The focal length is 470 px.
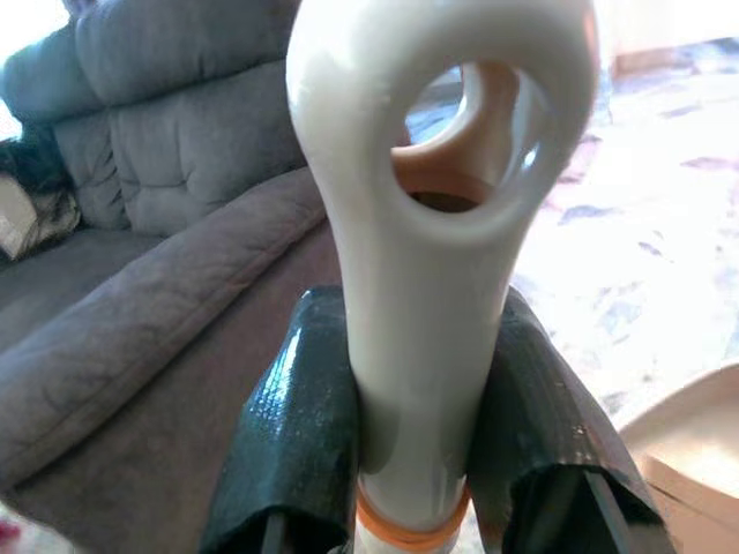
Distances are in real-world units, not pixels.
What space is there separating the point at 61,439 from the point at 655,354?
1.03m

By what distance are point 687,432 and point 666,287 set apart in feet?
3.03

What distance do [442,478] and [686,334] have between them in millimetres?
1117

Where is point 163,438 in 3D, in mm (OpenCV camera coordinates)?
(-284, 219, 631)

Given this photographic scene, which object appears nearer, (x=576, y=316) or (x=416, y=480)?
(x=416, y=480)

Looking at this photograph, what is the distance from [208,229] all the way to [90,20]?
2.214 feet

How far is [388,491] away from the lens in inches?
3.11

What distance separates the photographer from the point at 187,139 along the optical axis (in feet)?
3.12

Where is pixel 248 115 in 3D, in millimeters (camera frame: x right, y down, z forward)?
(-225, -285, 844)

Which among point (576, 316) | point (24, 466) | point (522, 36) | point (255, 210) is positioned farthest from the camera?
point (576, 316)

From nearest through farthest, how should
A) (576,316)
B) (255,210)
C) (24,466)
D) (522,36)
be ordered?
(522,36)
(24,466)
(255,210)
(576,316)

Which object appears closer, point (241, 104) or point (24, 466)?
point (24, 466)

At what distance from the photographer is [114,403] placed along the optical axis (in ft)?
1.89

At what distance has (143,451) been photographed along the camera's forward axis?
2.013 ft

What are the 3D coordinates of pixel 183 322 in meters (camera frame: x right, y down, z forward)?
(-0.259, 0.065, 0.637)

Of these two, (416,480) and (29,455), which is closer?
(416,480)

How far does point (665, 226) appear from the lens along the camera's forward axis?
4.293ft

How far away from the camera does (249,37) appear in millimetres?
805

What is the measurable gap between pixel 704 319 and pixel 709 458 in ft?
2.75

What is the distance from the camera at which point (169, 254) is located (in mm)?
741

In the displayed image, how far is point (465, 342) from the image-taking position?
61mm

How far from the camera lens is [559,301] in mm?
1190

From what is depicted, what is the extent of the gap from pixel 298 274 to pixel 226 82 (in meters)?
0.38
